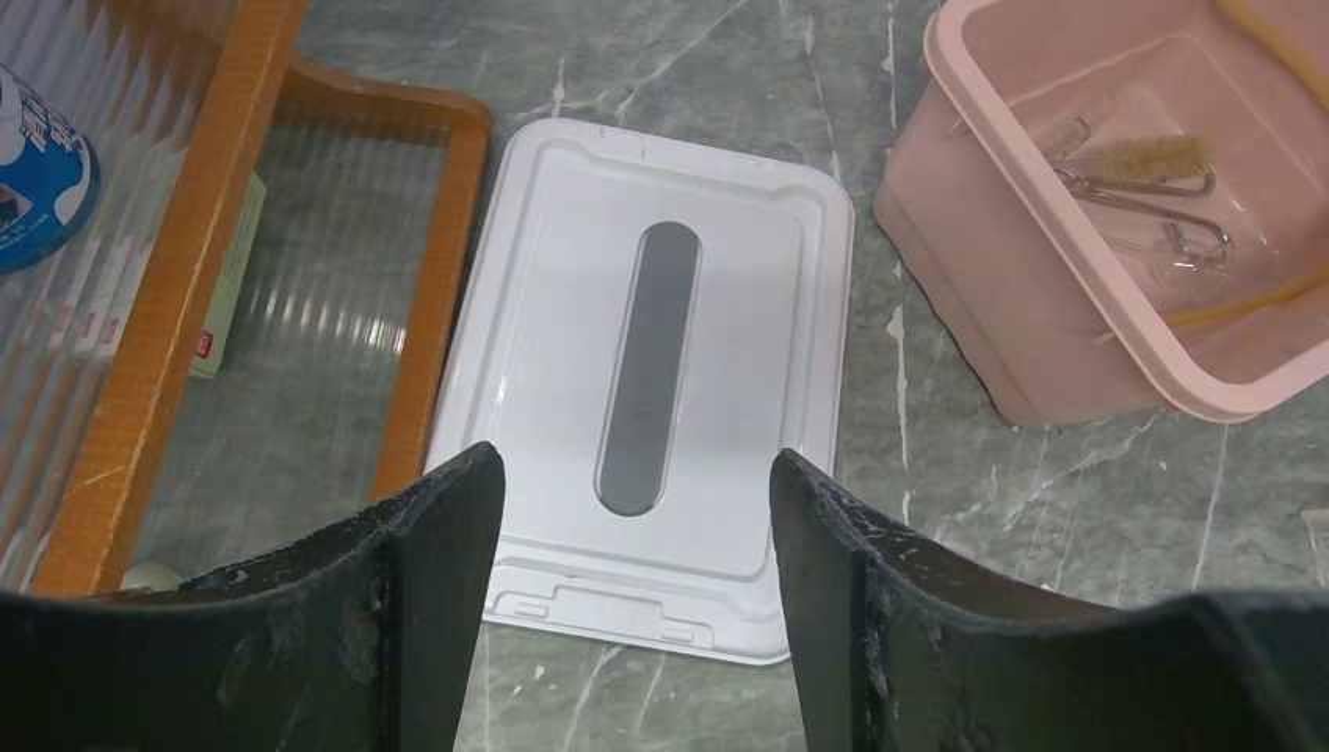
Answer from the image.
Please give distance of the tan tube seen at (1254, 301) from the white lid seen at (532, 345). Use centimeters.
The distance is about 42.1 centimetres.
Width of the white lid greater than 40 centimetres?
no
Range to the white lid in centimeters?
It's roughly 36.9 centimetres from the lens.
